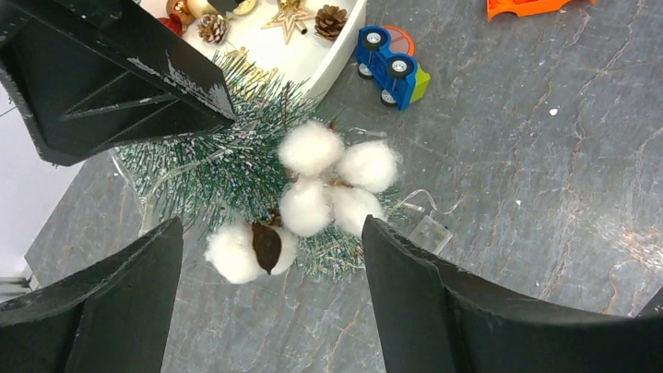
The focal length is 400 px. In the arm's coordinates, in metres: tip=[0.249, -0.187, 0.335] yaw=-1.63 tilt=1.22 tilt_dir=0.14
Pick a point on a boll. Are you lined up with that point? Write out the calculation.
Boll: pixel (368, 162)
Where the gripper would land if lowered straight down: (416, 269)
Error right in the picture ≈ 0.017 m, ignoring height (the point only appears left of the landing spot because of the viewpoint)
Error up in the picture ≈ 0.045 m
Picture right, in the arm's axes = (cos(yaw), sin(yaw)) = (cos(-1.63), sin(-1.63)) = (-0.059, -0.998)
Picture up, in the arm's axes = (-sin(yaw), cos(yaw)) = (0.998, -0.059)
Move = error right · picture right + error up · picture up = 0.017 · (-0.059, -0.998) + 0.045 · (0.998, -0.059) = (0.044, -0.020) m
New position = tip + move = (0.249, -0.187) + (0.044, -0.020) = (0.293, -0.207) m
Length of the move = √(0.044² + (-0.020)²) = 0.048 m
Lined up (within 0.02 m)? 0.048 ≥ 0.02, so no
